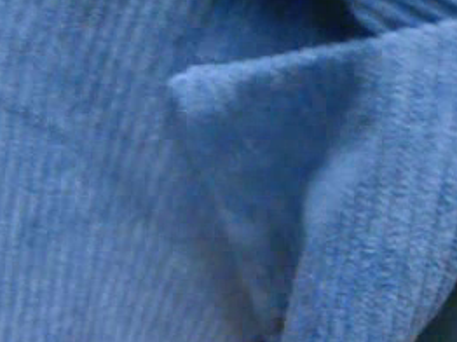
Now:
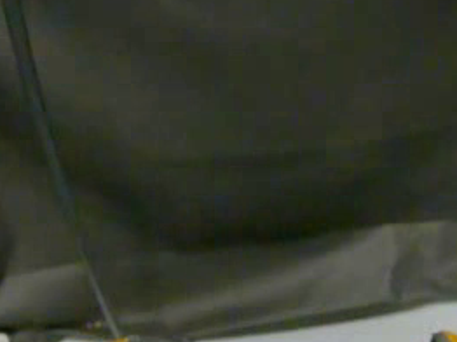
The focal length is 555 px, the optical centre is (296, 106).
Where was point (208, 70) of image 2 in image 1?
hidden
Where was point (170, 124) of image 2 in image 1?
out of view
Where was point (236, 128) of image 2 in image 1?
out of view
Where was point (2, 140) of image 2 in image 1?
out of view
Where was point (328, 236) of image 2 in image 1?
out of view
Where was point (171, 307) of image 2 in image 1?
out of view
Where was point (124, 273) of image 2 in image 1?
out of view
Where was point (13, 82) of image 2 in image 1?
out of view
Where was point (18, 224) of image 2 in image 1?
out of view
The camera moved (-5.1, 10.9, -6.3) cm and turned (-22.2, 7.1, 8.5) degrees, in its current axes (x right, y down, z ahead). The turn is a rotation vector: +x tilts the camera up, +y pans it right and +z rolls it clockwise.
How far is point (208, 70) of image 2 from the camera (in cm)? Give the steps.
Same point in image 1: hidden, so can't triangulate
Depth ≈ 70.0 cm
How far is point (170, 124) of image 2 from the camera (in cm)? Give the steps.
Same point in image 1: out of view, so can't triangulate
Depth ≈ 74.3 cm
